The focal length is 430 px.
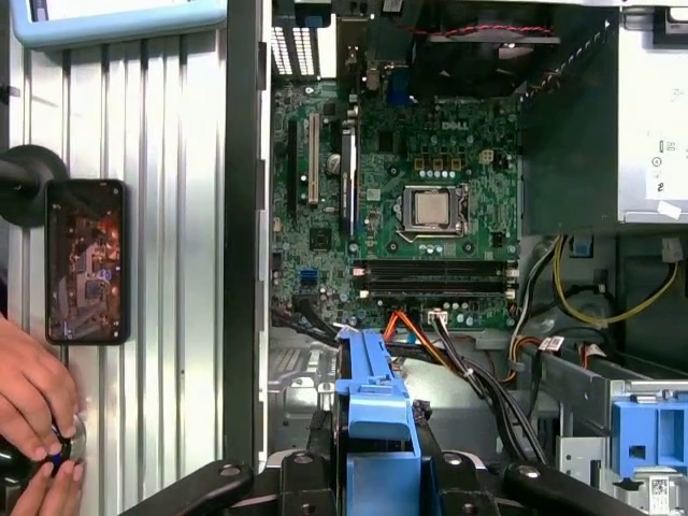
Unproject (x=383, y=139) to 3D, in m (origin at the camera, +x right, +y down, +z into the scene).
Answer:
(0.038, -0.122, 0.418)

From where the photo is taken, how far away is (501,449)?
1.237ft

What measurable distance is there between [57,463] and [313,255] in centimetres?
31.5

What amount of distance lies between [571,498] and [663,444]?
0.788 ft

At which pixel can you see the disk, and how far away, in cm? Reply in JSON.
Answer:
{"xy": [376, 392], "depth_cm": 13.9}

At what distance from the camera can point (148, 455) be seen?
0.44 metres

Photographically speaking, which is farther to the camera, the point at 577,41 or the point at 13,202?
the point at 13,202

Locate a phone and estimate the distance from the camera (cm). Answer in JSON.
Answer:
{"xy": [87, 259], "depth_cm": 41.9}

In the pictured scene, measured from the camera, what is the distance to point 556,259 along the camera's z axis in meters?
0.40

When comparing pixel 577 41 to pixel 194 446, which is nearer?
pixel 577 41

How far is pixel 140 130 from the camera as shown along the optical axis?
433 mm

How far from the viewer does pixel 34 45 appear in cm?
40.9

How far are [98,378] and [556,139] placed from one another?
0.50m

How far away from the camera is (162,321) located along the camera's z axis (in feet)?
1.43

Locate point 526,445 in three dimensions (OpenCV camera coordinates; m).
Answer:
(0.144, 0.145, 0.335)

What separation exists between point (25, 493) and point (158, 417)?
0.12 metres

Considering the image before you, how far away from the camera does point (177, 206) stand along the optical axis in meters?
0.43

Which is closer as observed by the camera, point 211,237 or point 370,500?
point 370,500

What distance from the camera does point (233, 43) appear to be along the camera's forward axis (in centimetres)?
26.3
